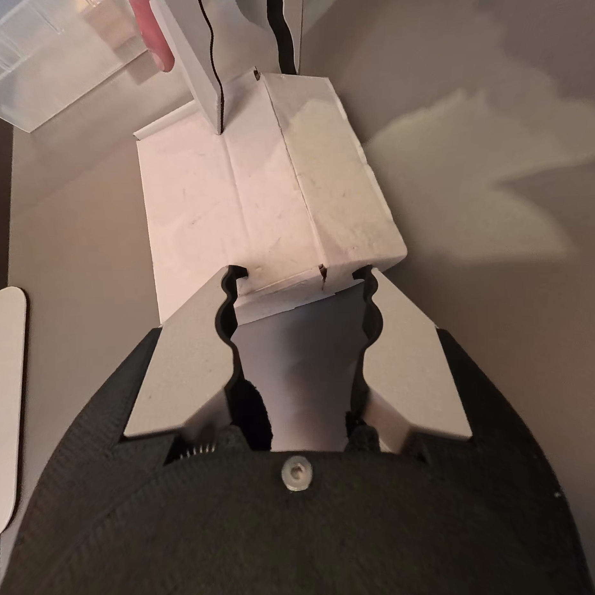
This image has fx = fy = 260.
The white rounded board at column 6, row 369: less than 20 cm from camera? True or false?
False.
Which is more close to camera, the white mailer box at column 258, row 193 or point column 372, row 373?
Point column 372, row 373.
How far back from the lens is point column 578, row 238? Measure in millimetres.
148 mm.
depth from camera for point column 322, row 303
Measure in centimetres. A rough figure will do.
18 cm.
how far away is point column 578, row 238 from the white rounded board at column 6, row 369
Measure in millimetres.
470 mm.
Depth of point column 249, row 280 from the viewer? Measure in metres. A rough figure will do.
0.15 m.
